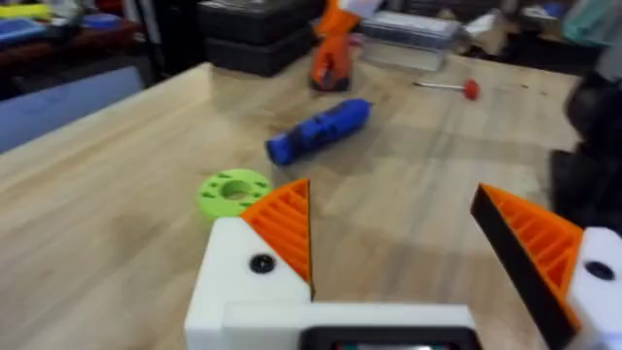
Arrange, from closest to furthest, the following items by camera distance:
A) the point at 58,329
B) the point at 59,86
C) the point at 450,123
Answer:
the point at 58,329 → the point at 450,123 → the point at 59,86

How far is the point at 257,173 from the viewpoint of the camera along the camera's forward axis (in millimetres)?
448

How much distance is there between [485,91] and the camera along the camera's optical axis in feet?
2.345

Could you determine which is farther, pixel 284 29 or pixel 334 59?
pixel 284 29

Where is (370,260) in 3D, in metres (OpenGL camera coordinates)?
(0.065, -0.085, -0.369)

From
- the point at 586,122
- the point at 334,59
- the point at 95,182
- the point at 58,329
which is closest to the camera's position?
the point at 58,329

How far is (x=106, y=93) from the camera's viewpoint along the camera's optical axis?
142.2cm

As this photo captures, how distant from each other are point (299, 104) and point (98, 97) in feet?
3.704

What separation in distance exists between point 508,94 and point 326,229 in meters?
0.534

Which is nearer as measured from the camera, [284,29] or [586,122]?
[586,122]

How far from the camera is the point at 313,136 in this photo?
505 mm

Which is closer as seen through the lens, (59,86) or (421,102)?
(421,102)

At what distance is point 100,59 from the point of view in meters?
1.790

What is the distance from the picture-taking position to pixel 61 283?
340mm

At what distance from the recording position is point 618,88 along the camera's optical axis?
1.075 ft

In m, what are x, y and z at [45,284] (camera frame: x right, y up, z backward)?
(-0.252, -0.101, -0.339)

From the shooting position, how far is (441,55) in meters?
0.765

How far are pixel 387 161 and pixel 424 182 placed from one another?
62 millimetres

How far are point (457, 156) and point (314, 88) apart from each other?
31.1 cm

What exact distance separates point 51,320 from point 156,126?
0.342 m

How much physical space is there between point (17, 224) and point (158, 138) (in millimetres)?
212

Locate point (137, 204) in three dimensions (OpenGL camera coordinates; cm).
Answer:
(-20.7, -3.2, -43.0)

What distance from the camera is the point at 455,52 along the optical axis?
0.923 meters
